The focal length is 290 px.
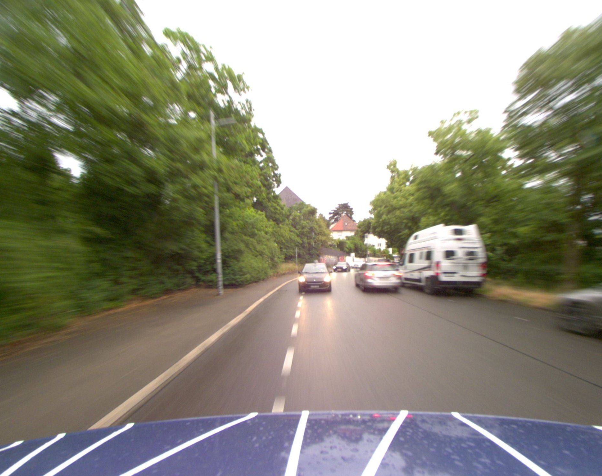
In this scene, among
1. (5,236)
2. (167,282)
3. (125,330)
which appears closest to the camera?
(5,236)

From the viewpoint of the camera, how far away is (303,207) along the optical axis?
43211 mm

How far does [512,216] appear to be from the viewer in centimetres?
1346

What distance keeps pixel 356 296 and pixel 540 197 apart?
30.2 feet

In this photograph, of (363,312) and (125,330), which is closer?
(125,330)

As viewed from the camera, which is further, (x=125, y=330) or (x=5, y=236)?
(x=125, y=330)

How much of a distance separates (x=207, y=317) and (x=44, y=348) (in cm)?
362

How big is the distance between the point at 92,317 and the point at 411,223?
66.1ft

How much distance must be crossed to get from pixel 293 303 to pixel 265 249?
12.9m

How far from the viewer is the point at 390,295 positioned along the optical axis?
1279 centimetres

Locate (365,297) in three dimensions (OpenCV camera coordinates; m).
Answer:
(2.79, 2.60, 12.37)

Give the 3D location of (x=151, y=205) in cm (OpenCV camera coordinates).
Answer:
(-549, -115, 1102)

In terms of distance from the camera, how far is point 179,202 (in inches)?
388

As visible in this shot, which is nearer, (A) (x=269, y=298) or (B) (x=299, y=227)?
(A) (x=269, y=298)

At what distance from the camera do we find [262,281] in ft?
71.3

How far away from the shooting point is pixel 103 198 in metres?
10.1

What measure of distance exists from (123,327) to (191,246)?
20.0 ft

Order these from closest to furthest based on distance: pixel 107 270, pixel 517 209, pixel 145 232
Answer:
pixel 107 270, pixel 145 232, pixel 517 209

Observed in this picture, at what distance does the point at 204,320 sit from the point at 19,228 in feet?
15.0

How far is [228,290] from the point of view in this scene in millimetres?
16163

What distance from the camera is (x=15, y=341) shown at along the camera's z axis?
5475 mm

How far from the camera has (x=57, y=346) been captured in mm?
5916

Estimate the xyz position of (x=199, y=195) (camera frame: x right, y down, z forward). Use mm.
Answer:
(-3379, -1359, 10011)
